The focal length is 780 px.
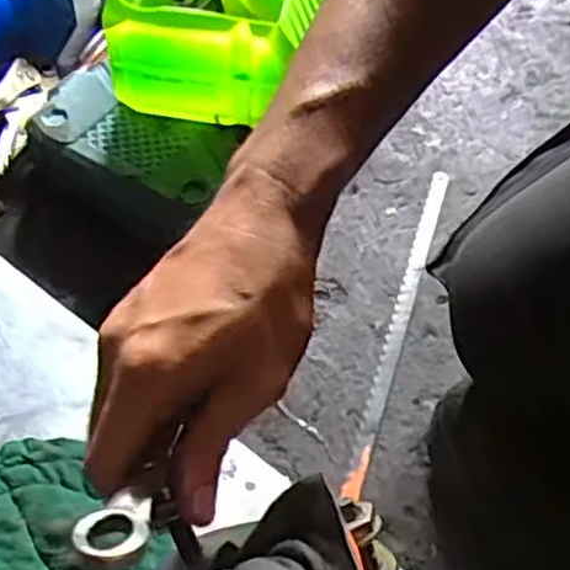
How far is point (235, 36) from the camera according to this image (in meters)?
0.548

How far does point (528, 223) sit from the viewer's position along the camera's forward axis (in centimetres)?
42.7

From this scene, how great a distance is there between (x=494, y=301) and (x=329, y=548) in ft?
0.753

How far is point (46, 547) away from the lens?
1.433 feet

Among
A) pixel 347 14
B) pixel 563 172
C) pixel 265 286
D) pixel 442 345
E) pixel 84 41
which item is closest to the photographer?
pixel 265 286

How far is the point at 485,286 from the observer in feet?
1.470

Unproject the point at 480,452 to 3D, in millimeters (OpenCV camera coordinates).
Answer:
(119, 103, 492)

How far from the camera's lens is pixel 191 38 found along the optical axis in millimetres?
550

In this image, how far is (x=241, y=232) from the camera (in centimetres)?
30.8

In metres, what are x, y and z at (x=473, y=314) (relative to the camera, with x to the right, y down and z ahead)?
(0.108, 0.017, 0.462)

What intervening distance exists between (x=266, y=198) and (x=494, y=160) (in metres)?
0.426

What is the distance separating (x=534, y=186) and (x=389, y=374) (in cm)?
17.3

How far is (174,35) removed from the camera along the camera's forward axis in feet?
1.803

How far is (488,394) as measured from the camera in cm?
48.6

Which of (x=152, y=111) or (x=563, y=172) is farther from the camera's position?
(x=152, y=111)

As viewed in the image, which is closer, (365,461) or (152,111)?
(365,461)

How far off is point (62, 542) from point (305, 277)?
0.239m

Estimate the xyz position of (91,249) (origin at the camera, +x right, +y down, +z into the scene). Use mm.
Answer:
(-158, -29, 629)

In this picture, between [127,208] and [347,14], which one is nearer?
[347,14]

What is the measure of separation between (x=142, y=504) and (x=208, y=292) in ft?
0.272

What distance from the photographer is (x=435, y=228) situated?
2.108 feet

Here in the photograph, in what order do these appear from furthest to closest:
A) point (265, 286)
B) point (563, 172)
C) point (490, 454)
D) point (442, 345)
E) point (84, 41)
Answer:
point (84, 41) > point (442, 345) > point (490, 454) > point (563, 172) > point (265, 286)

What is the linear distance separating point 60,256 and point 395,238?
10.76 inches
